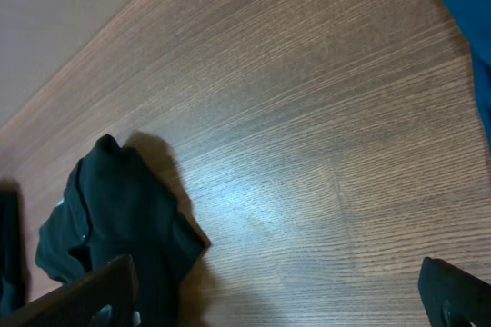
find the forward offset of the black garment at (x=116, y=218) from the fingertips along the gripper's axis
20.0 centimeters more.
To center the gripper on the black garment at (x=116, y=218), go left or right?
I'd say left.
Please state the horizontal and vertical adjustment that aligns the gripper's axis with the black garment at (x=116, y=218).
Go 18.9 centimeters to the left and 12.2 centimeters down.
